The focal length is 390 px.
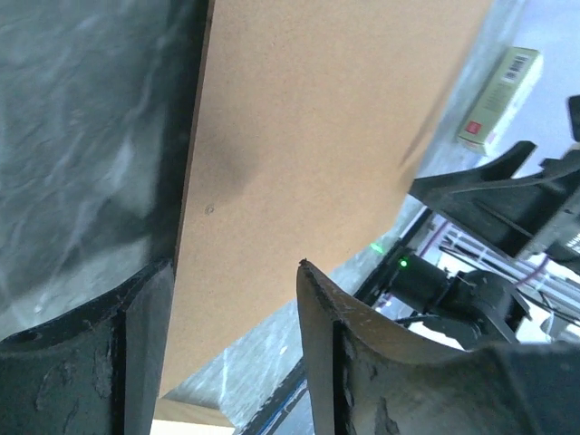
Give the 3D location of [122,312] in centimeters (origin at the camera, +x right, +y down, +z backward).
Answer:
(-3.9, 2.2, -8.7)

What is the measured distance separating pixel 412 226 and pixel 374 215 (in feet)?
0.640

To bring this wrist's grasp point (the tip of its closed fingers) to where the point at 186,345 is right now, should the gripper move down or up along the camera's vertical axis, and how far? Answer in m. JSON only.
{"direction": "down", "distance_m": 0.053}

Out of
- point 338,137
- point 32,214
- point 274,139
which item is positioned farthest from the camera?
point 338,137

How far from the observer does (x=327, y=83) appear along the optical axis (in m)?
0.194

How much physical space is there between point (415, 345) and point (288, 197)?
150 millimetres

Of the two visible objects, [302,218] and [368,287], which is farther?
[368,287]

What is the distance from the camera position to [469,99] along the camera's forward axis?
44.4 cm

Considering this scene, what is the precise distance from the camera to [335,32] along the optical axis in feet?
0.585

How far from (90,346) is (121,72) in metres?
0.079

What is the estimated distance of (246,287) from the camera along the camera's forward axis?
0.763ft

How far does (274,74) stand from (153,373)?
4.67 inches

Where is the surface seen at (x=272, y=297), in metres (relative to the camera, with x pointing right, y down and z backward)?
(-0.013, 0.056, -0.273)

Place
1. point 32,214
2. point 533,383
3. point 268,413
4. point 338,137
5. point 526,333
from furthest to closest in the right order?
point 526,333
point 268,413
point 338,137
point 32,214
point 533,383

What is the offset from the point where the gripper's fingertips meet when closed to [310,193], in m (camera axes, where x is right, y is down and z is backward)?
(0.032, -0.033, -0.090)

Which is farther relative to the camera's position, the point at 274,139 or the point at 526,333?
the point at 526,333

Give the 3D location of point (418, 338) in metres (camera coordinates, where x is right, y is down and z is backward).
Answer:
(0.025, 0.024, -0.080)

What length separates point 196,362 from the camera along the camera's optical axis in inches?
9.27

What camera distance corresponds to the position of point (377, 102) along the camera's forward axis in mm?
251

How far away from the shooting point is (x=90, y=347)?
6.9 centimetres

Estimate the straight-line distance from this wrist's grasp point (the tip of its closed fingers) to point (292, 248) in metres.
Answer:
0.111

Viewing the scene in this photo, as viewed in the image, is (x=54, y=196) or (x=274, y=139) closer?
(x=54, y=196)

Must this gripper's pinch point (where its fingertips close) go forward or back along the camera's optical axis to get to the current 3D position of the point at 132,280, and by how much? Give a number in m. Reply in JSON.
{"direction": "back", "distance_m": 0.037}

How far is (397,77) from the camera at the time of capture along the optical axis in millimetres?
257

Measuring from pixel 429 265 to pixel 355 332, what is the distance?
469 mm

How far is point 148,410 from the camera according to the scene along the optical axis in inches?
4.23

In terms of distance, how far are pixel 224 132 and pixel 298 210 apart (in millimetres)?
96
